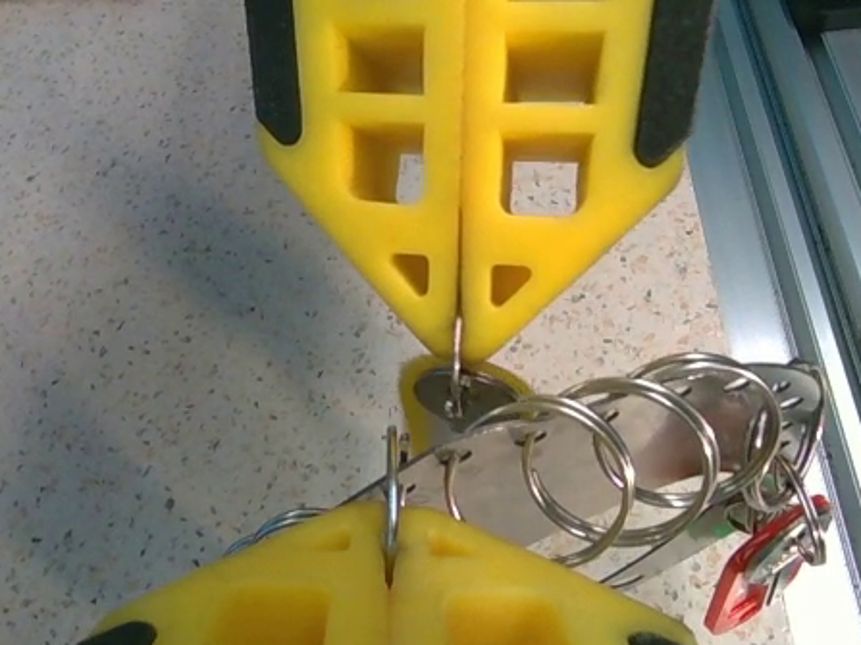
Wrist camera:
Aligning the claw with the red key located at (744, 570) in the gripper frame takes 67 millimeters to the right and 41 millimeters down.
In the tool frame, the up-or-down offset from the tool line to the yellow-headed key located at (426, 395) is 5 millimeters up.
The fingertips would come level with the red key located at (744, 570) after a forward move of 34 millimeters.
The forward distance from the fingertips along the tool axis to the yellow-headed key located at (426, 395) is 26 millimeters.
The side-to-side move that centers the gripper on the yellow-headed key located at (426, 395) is 5 millimeters to the right.
